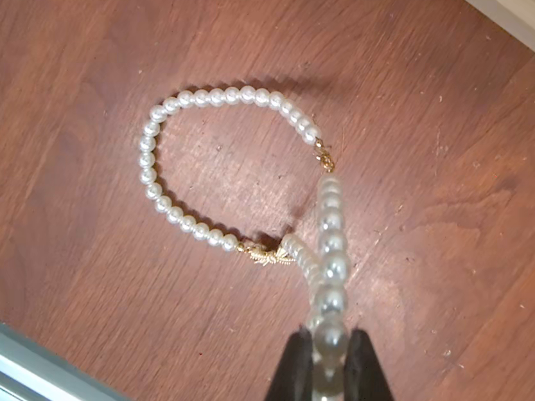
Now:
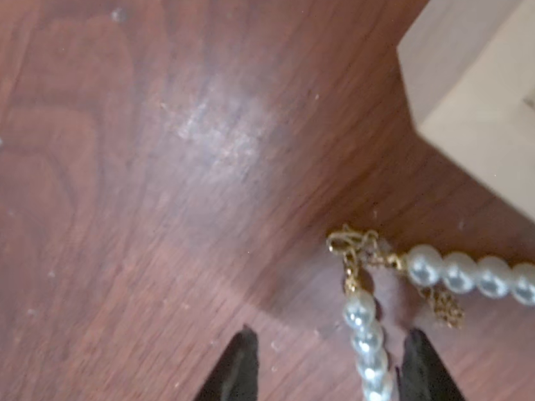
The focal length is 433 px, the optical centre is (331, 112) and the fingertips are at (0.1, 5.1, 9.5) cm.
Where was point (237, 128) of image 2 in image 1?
out of view
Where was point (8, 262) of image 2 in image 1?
[132, 38]
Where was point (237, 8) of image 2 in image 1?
out of view
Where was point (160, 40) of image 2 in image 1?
out of view
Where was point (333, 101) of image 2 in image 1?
out of view
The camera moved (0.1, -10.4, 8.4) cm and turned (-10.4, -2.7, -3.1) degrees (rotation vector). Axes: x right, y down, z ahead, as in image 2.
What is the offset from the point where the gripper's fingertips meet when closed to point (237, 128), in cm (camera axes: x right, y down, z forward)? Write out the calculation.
In image 1: out of view, so can't triangulate
Depth by eye ≈ 9.0 cm
Right of the camera = (x − centre x) × depth ÷ focal length = (237 − 331) × 9.0 ÷ 433 = -2.0 cm
Down from the camera = (y − centre y) × depth ÷ focal length = (128 − 112) × 9.0 ÷ 433 = 0.3 cm
From the fingertips = (right, down, depth) − fingertips = (-2.0, 0.3, 9.0) − (0.1, 5.1, 9.5) = (-2.1, -4.8, -0.5) cm
If I closed now, would that point be between the fingertips? no
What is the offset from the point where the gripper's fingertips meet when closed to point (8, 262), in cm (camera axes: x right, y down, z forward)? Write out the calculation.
In image 1: (132, 38)
Lens distortion: small
With the camera's turn undone = (132, 38) rotated by (10.4, 2.7, 3.1) degrees = (153, -55)
Shift in y = -55 − 262 = -317 px
Pixels from centre = -55 − 112 = -167 px
Depth = (focal length × move down − pixels from centre × move ahead) ÷ shift = (433 × (-10.4) − (-167) × 8.4) ÷ (-317) = (-4503.2 − (-1402.8)) ÷ (-317) = -3100.4 ÷ (-317) = 9.8 cm
Right of the camera ≈ -7.3 cm
Down from the camera ≈ 3.2 cm
From the fingertips = (right, down, depth) − fingertips = (-7.3, 3.2, 9.8) − (0.1, 5.1, 9.5) = (-7.4, -1.9, 0.3) cm
If I closed now, would that point be between the fingertips? no
